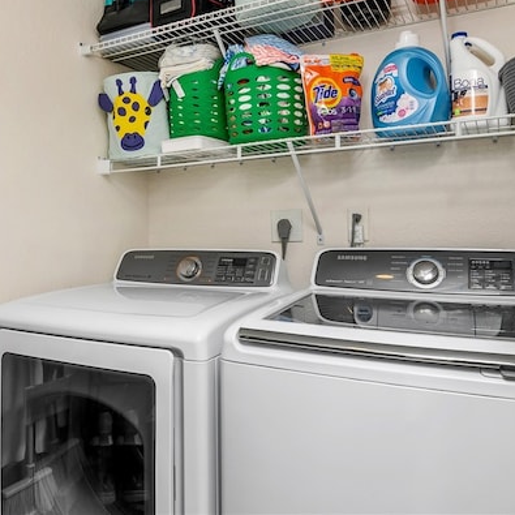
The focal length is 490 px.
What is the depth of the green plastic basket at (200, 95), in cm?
178.7
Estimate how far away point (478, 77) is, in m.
1.380
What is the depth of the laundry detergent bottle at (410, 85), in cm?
143.5
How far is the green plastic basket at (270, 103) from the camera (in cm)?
163.5
